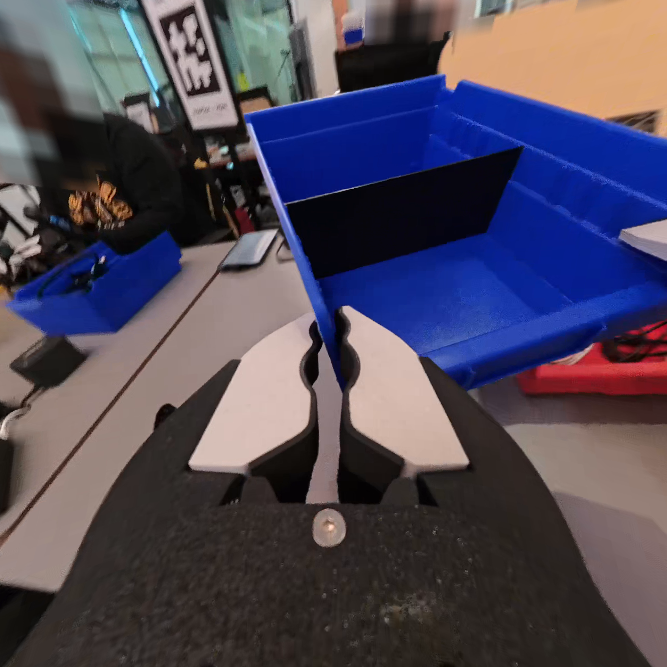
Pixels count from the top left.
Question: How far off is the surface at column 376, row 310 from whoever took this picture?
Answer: 227 mm

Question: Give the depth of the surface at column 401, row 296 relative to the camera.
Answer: 234 mm

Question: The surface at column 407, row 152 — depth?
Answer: 320 mm

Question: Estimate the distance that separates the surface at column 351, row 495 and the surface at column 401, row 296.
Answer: 189 mm

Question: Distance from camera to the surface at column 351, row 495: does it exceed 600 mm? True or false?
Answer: false

